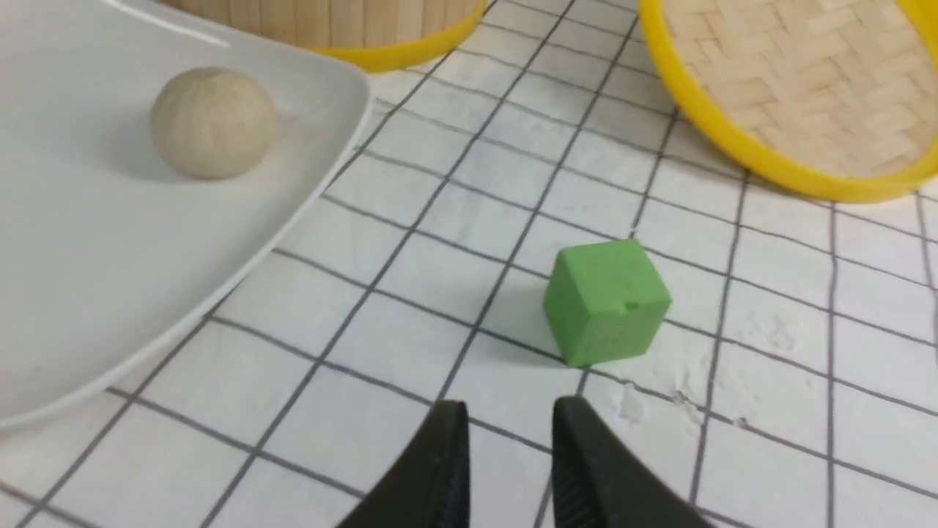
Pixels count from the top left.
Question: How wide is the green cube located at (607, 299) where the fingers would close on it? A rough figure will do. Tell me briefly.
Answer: Around 50 millimeters across.

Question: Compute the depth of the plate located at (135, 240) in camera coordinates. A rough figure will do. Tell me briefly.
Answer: Roughly 272 millimeters from the viewpoint.

